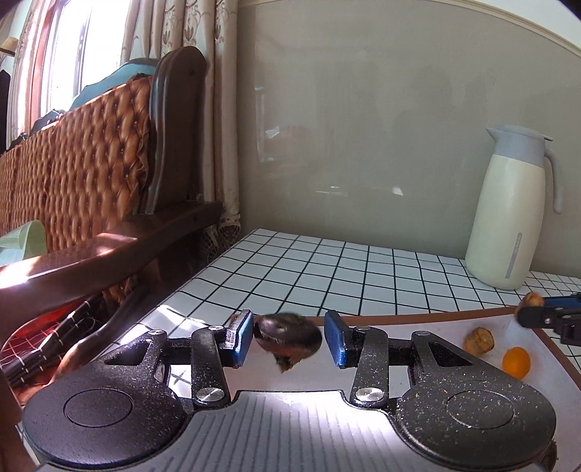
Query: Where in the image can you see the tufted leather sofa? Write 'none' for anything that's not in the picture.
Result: (x=91, y=156)
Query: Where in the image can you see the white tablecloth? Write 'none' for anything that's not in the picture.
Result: (x=327, y=269)
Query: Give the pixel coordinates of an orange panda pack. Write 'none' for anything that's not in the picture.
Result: none
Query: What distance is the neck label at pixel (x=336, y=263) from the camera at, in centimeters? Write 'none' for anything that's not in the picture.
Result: none
